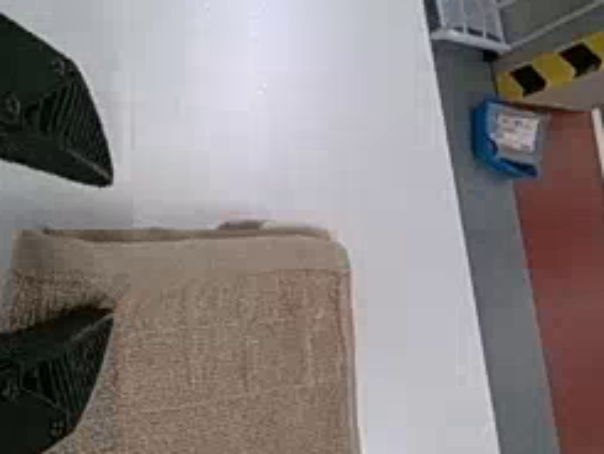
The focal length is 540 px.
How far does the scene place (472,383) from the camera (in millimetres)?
347

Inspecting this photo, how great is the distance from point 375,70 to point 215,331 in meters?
0.193

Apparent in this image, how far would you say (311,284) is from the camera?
27.3 cm

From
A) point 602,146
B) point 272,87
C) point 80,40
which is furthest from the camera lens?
point 602,146

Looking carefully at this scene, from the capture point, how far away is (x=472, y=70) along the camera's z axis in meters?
1.919

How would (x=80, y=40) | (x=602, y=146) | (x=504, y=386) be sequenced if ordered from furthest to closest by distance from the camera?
(x=602, y=146) > (x=504, y=386) > (x=80, y=40)

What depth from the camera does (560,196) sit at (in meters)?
2.229

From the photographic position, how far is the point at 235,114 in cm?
27.1

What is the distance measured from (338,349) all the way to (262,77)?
5.82 inches

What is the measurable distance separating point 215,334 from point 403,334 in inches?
4.94

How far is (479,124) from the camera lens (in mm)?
1822

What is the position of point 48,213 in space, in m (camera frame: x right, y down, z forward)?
(-0.103, -0.005, 0.216)

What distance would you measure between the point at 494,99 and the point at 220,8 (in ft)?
5.716

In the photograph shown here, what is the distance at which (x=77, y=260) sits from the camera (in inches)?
8.24

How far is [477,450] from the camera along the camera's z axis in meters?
0.343

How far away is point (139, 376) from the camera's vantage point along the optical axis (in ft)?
0.728

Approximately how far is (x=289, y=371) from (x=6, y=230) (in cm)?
14.1

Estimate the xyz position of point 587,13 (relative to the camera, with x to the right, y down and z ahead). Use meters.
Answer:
(0.906, -0.676, 1.711)

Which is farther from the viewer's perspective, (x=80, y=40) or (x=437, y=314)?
(x=437, y=314)

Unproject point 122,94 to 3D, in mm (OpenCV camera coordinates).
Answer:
(-80, -59, 239)

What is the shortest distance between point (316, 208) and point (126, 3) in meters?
0.135

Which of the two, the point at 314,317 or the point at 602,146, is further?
the point at 602,146

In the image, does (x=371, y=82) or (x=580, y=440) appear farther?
(x=580, y=440)
